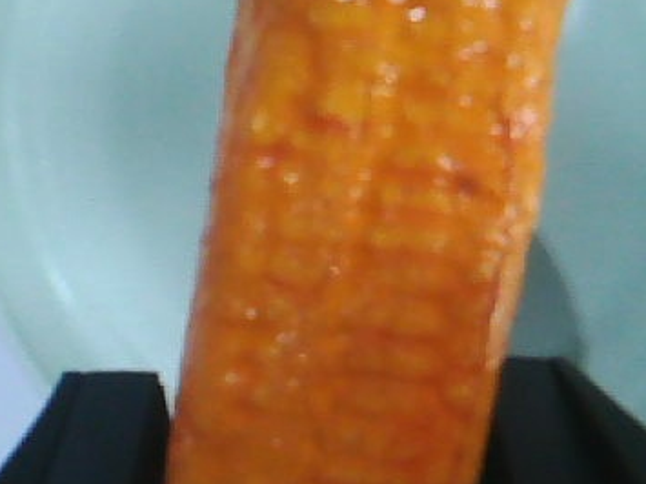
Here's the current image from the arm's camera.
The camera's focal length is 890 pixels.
Am I right that the spot at (110,142) is closer to the camera than the spot at (230,352), or not?
no
distance camera the spot at (26,26)
[inches] Digits only.
8.7
How far from the camera would you say the spot at (546,66) is (inches)? Digits only.
3.6
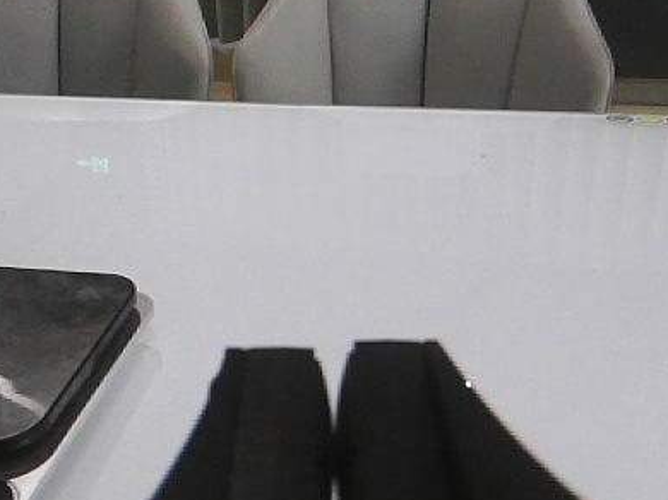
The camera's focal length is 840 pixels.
Am I right that the spot at (574,346) is closer to the camera than the spot at (108,57), or not?
yes
distance camera the spot at (492,343)
[inches] Digits only.
19.2
How far from the camera would you say the spot at (584,298) is (inches)? Digits only.
20.9
